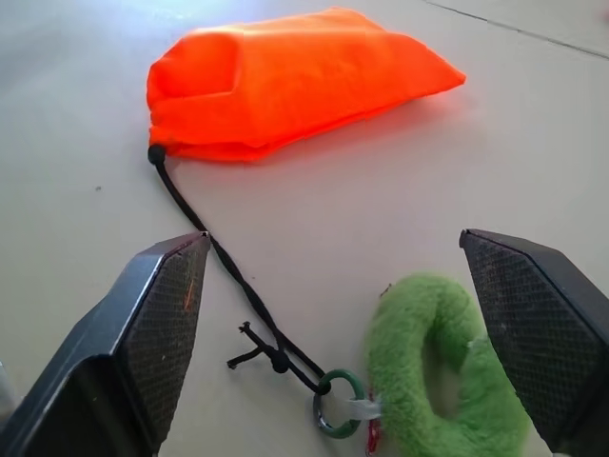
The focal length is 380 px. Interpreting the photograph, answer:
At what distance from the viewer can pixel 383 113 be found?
0.790ft

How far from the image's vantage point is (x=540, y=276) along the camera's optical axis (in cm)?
7.0

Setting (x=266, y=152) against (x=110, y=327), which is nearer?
(x=110, y=327)

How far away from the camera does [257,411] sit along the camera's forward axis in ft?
0.434

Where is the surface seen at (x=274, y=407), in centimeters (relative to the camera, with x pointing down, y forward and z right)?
(6.4, 13.3, -0.9)

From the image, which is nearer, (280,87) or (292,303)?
(292,303)

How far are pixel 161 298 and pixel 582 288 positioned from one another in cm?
7.6

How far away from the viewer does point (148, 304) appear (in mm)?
67

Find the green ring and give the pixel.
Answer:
[433,372]

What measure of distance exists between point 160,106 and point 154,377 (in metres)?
0.187

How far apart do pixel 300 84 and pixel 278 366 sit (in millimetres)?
152

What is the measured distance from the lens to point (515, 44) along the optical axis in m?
0.288

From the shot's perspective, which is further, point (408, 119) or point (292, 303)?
point (408, 119)

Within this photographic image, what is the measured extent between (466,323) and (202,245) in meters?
0.097

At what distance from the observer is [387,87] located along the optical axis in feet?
0.736

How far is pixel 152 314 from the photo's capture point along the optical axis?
6.7 centimetres

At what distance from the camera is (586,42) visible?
283 mm

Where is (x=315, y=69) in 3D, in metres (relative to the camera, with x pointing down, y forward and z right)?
(-0.090, 0.216, 0.008)
